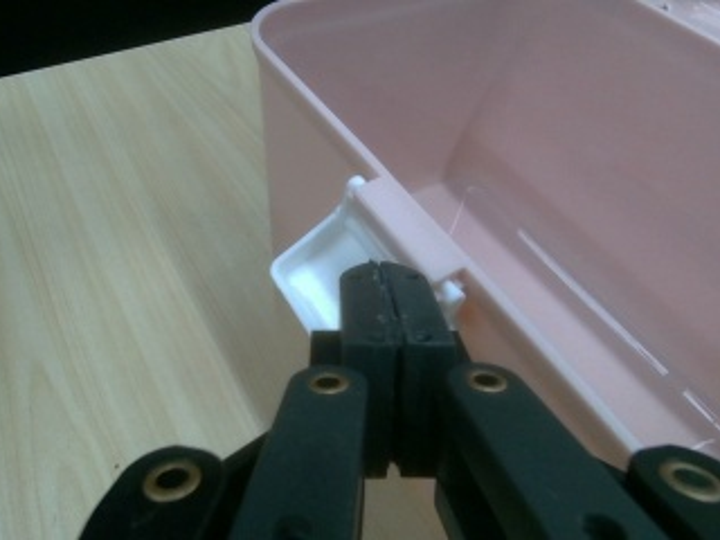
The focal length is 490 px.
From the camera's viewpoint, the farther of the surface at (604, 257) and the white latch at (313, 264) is the surface at (604, 257).
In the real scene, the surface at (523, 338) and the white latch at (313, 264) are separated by 60mm, point to point.
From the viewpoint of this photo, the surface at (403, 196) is 119mm away.
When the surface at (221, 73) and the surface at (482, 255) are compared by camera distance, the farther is the surface at (221, 73).
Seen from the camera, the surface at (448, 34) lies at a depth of 228mm.
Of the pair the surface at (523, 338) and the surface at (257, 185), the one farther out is the surface at (257, 185).
